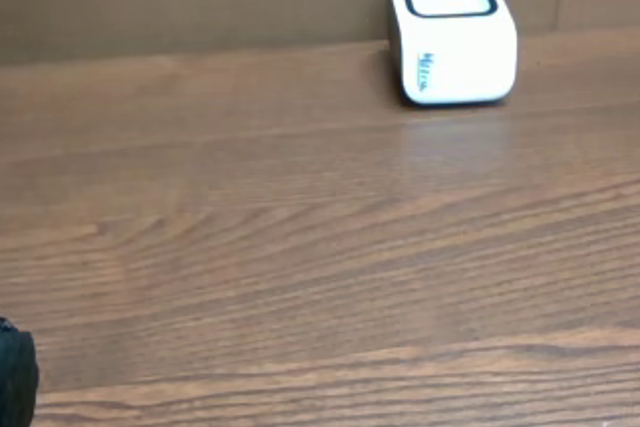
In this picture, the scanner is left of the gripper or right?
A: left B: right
B
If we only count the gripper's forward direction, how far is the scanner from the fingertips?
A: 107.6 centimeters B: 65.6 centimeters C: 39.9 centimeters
C
